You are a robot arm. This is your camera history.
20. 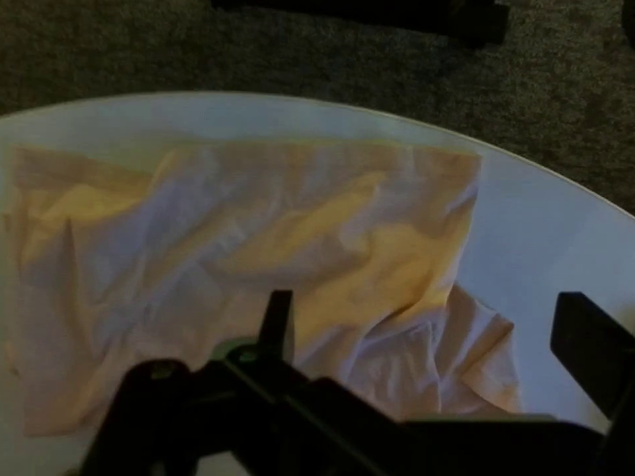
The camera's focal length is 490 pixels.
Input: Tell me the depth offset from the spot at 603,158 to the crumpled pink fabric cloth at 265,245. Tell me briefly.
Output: My estimate is -66.9cm.
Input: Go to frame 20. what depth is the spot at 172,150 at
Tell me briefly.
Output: Around 40.4cm.
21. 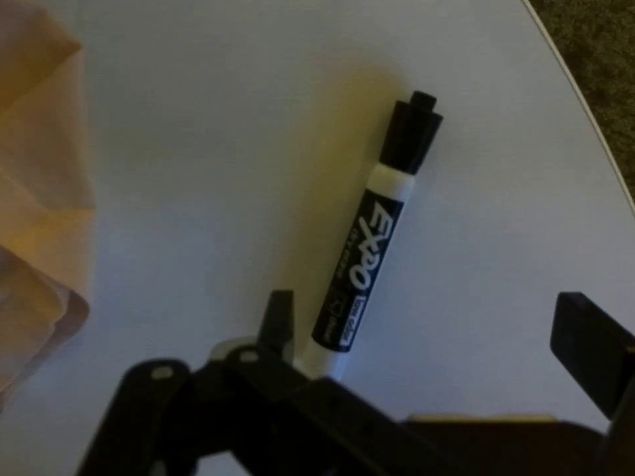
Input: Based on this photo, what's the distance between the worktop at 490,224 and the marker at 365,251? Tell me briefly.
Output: Looks like 5.5cm.
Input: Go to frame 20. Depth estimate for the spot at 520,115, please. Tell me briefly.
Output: Depth: 107.5cm.
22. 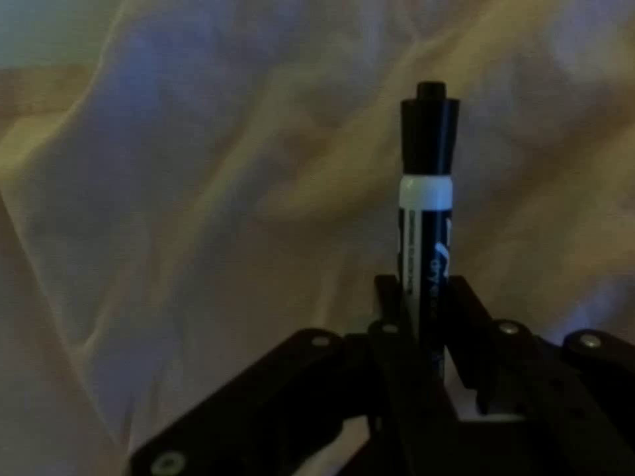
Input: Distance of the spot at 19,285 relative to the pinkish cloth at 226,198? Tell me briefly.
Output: Roughly 11.9cm in a straight line.
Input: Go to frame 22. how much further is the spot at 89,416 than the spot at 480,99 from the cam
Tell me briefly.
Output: That's about 8.4cm.
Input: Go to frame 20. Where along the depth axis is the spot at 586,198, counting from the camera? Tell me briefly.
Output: Roughly 38.1cm.
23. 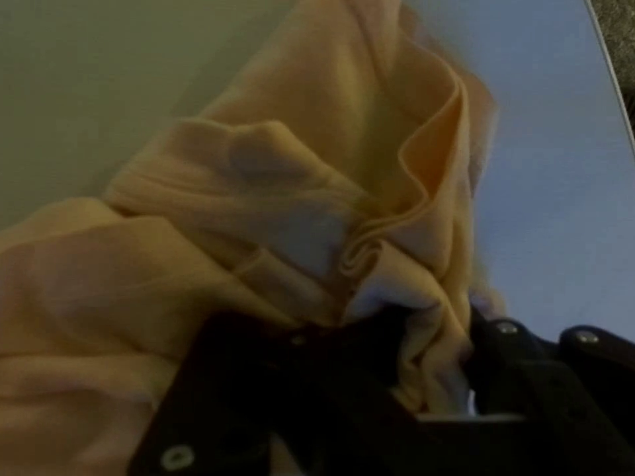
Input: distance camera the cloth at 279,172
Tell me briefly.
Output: 12.9cm from the camera.
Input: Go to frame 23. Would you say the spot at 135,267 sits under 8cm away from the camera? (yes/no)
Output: no
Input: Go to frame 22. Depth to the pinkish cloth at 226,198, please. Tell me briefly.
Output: 20.3cm.
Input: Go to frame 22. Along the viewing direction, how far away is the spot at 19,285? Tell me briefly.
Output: It's 23.9cm away.
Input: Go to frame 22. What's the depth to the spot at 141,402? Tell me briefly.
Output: The depth is 23.7cm.
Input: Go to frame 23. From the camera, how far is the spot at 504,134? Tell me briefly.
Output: Its depth is about 16.0cm.
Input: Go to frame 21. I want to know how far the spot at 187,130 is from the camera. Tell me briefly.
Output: Estimated at 17.8cm.
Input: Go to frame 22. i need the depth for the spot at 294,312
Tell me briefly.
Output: About 20.5cm from the camera.
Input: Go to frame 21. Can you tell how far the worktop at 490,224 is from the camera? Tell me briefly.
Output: About 19.5cm.
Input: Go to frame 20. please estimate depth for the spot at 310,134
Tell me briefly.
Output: Roughly 39.5cm from the viewpoint.
